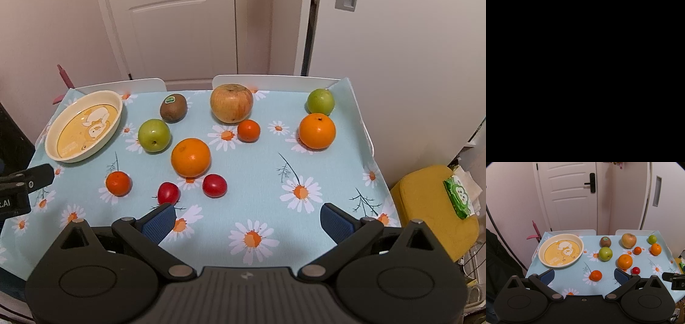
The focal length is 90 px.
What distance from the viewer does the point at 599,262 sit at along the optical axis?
365 mm

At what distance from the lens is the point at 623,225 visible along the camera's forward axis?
2.680ft

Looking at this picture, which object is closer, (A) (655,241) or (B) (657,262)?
(B) (657,262)

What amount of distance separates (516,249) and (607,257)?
86.0 centimetres

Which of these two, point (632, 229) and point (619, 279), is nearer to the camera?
point (619, 279)

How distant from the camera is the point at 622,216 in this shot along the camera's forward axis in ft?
2.653

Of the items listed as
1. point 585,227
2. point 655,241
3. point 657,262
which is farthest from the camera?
point 585,227

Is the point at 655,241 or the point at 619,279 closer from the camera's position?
the point at 619,279

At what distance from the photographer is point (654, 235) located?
43.6cm

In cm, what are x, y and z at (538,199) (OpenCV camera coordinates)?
(-66.5, -69.3, 107.5)

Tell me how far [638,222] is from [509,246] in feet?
3.445

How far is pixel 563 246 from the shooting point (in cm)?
43.8

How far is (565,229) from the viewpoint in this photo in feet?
4.913

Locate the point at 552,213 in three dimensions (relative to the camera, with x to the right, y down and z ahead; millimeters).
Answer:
(-490, -529, 1291)

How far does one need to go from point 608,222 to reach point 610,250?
1146 mm

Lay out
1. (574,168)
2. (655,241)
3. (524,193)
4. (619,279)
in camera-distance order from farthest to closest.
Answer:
1. (574,168)
2. (524,193)
3. (655,241)
4. (619,279)

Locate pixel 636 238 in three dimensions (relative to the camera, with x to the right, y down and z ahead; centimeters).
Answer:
(29.4, -5.3, 45.7)

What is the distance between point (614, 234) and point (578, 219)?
58.2 cm

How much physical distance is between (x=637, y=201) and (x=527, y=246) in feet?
3.770

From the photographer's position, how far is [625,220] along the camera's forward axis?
0.748 m

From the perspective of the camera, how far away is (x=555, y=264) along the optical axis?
35.9cm

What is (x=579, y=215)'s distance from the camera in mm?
1315

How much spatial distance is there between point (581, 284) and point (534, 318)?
27.7 cm
